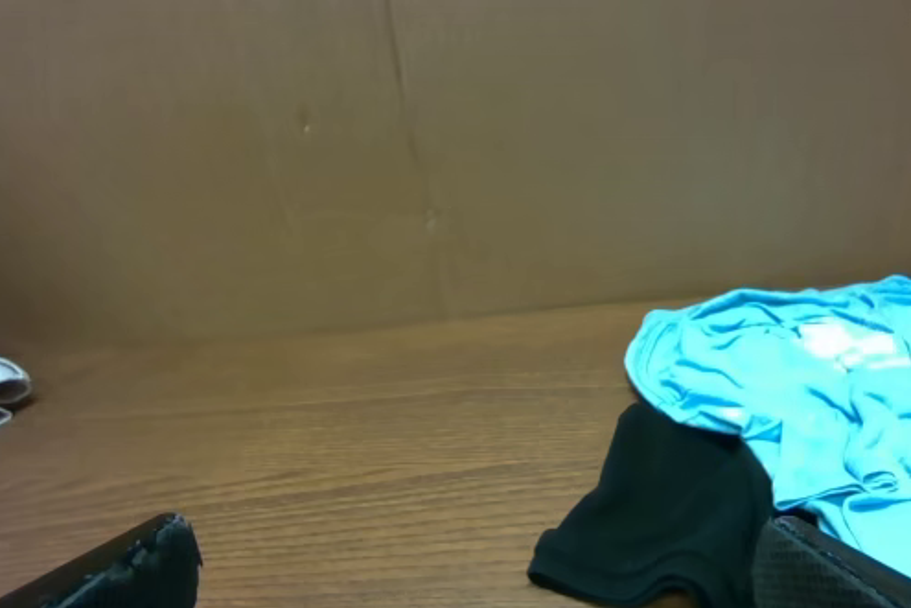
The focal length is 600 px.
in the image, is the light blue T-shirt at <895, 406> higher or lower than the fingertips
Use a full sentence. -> In the image, the light blue T-shirt at <895, 406> appears higher than the fingertips.
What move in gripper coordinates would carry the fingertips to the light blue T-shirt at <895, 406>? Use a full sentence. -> It's 249 mm right, 117 mm down and 232 mm forward in the gripper's frame.
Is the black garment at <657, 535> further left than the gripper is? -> No.
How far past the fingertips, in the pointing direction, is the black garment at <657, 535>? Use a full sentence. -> Only counting the approach direction, the black garment at <657, 535> is forward of the fingertip plane by 180 mm.
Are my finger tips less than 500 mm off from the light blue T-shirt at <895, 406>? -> Yes.
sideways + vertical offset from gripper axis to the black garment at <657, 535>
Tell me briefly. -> Move 99 mm right and 168 mm down.
